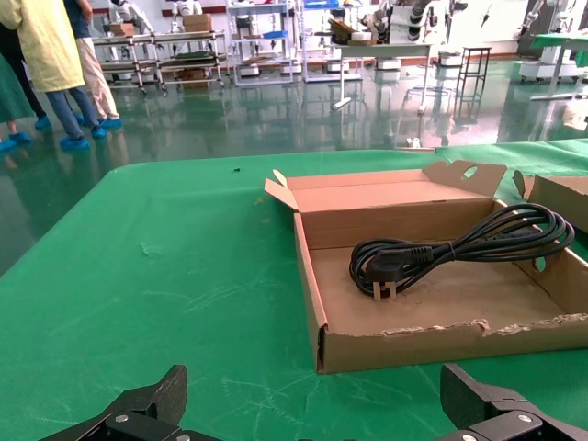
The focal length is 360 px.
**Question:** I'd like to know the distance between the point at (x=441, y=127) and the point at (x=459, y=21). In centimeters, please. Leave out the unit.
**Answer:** 218.1

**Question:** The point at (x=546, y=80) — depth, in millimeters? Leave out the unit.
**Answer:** 4067

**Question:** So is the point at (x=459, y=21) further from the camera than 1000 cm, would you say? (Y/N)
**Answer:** N

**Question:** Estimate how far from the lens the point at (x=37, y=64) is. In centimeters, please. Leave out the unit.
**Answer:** 239.3

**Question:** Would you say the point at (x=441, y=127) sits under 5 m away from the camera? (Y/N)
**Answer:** Y

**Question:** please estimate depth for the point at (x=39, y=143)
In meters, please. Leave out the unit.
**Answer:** 3.012

